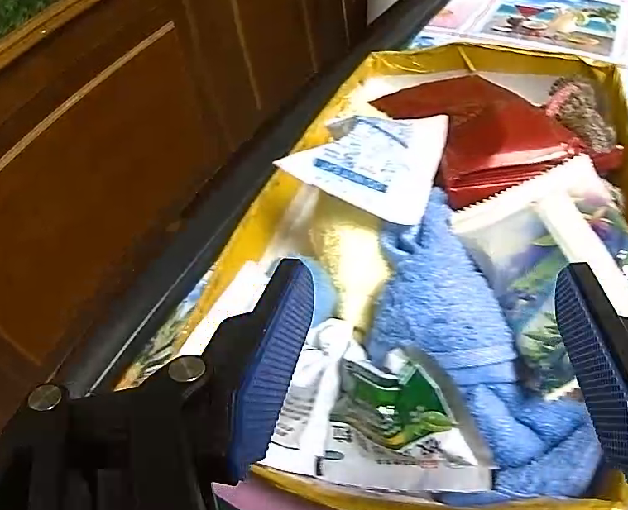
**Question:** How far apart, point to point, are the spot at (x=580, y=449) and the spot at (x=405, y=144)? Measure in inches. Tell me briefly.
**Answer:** That's roughly 6.1 inches.

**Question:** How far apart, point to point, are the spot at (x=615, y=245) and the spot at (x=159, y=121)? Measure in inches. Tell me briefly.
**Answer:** That's roughly 40.3 inches.

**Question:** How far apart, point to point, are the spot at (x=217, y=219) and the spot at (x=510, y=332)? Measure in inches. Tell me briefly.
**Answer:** That's roughly 7.5 inches.

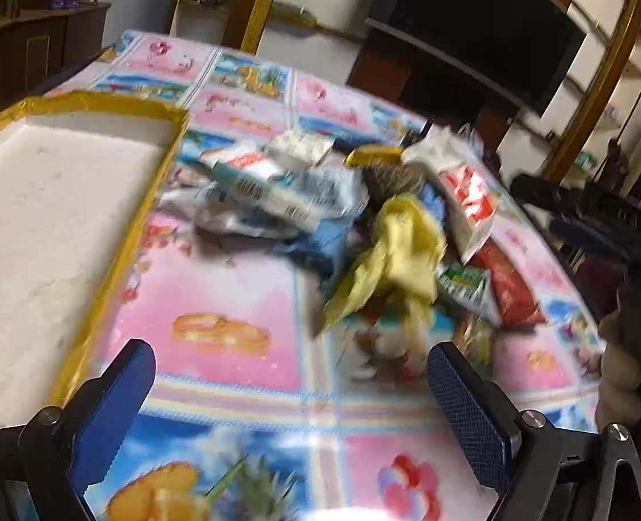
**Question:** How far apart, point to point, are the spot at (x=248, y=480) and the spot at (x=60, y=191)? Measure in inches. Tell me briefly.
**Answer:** That's roughly 9.2 inches.

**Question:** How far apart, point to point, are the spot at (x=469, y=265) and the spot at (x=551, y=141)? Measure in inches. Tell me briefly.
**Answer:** That's roughly 92.5 inches.

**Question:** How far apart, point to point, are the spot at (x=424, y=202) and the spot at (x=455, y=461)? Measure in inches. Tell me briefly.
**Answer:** That's roughly 8.4 inches.

